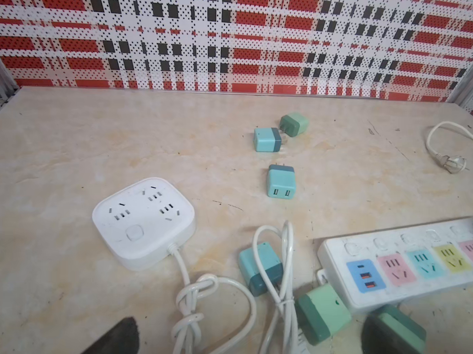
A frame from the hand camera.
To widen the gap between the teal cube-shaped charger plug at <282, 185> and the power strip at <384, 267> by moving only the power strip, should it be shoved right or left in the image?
Right.
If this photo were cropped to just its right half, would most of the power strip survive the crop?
Yes.
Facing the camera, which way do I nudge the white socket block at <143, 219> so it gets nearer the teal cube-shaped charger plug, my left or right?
Left.
